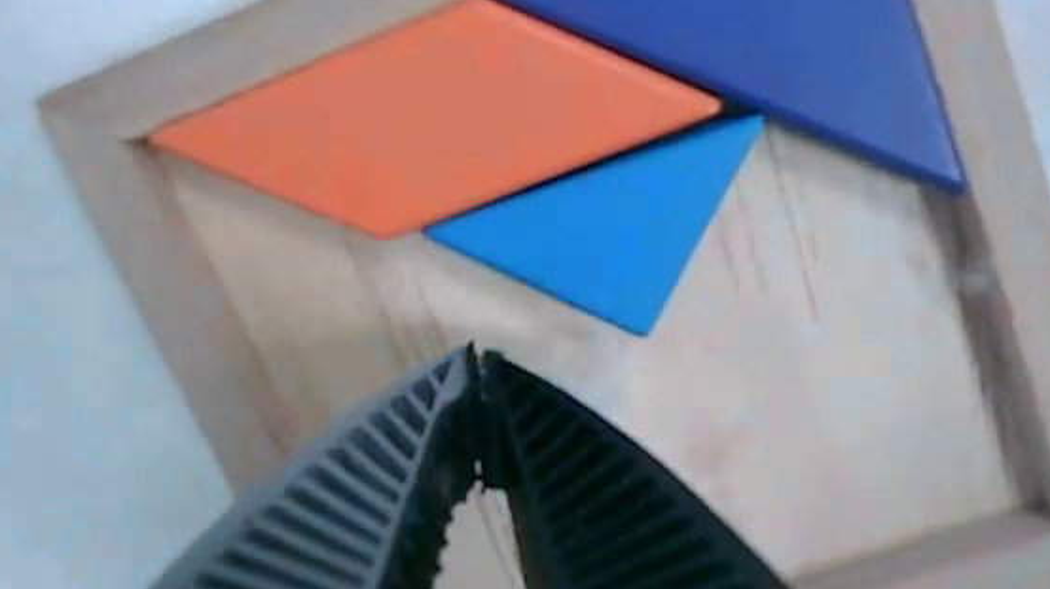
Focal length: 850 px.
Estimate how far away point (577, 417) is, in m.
0.109
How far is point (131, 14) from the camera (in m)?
0.116
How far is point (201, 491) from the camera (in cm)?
13.1
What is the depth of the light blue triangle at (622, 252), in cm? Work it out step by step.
Physical size ≈ 2.3 cm
Endpoints: (591, 167), (651, 328)
Size in pixels = √((651 - 591)² + (328 - 167)²) = 172 px
Depth = focal length · physical size / size in pixels = 850 · 2.3 / 172 = 11.4 cm
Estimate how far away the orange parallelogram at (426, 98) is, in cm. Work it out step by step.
Physical size ≈ 2.5 cm
Endpoints: (399, 26), (469, 210)
Size in pixels = √((469 - 399)² + (210 - 26)²) = 197 px
Depth = focal length · physical size / size in pixels = 850 · 2.5 / 197 = 10.8 cm
